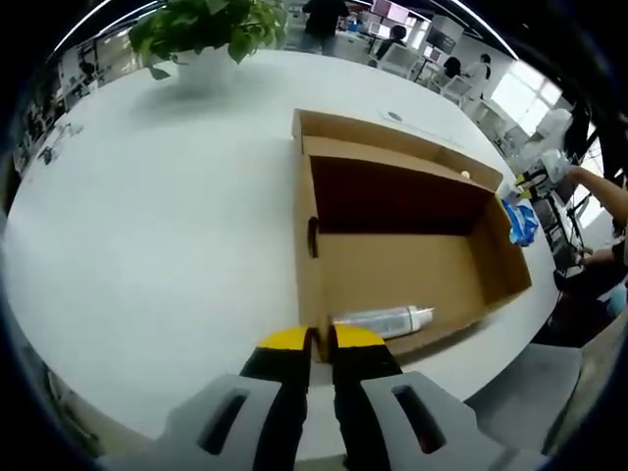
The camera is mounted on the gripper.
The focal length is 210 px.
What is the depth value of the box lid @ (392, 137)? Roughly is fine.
32 centimeters.
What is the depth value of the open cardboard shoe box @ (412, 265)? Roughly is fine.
24 centimeters.
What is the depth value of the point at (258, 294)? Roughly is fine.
19 centimeters.
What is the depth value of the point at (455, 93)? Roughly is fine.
206 centimeters.
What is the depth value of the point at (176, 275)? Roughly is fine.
17 centimeters.
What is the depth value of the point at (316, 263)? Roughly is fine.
12 centimeters.
